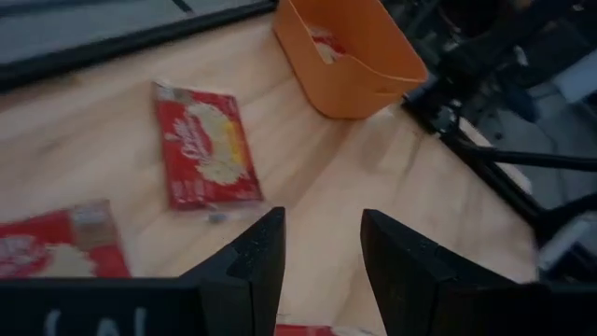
Does sliding the orange bin at (355, 85) across to the red popcorn bag at (61, 244) bring it closer to the camera or take it farther from the camera? -> closer
Tell me if the orange bin at (355, 85) is on the left or right side of the fingertips as seen in the image. -> right
in the frame, does the orange bin at (355, 85) sit left or right of the red popcorn bag at (61, 244)? -> right
As seen in this image, should the gripper go up or down to move away from the orange bin at (355, 85)? -> down
The orange bin at (355, 85) is the goal: which vertical direction on screen gets the red popcorn bag at (61, 244) there? -> up
